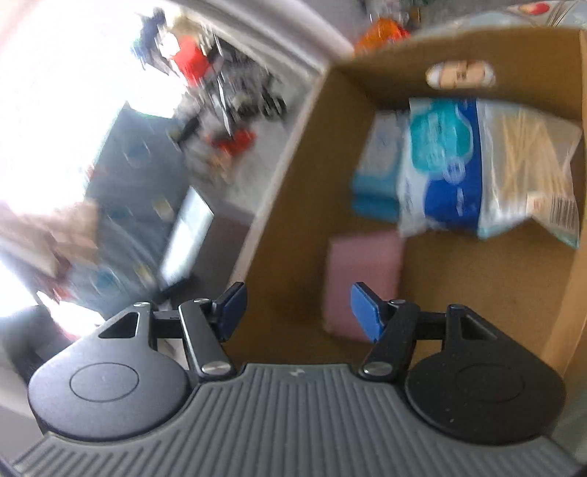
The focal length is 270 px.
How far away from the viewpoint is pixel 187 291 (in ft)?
3.31

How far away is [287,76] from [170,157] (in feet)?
3.77

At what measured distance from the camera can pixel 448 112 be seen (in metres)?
0.24

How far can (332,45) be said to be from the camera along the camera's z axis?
4.018 feet

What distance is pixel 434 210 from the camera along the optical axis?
23.3 centimetres

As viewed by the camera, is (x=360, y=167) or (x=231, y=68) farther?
(x=231, y=68)

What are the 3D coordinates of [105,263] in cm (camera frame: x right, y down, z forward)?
(-148.0, 31.2, 178.6)

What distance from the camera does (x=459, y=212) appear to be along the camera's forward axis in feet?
0.71

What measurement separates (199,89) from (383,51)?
1.88 meters

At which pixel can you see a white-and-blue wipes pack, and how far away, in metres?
(444, 165), 0.232 metres

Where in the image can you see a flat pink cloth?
[364,260]

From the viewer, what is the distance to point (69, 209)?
4.633ft

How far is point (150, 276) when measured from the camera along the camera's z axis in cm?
201.9

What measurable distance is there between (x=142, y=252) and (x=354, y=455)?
7.501 ft

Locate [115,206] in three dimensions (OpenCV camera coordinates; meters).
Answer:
(-1.364, -0.132, 1.790)

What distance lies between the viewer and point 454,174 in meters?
0.22

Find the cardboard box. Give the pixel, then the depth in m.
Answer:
(294, 206), 0.313 m

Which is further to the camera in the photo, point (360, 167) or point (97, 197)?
point (97, 197)

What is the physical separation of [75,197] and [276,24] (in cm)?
180.0

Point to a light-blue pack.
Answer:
(378, 173)

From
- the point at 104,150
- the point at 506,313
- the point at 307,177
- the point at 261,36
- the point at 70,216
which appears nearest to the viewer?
the point at 506,313
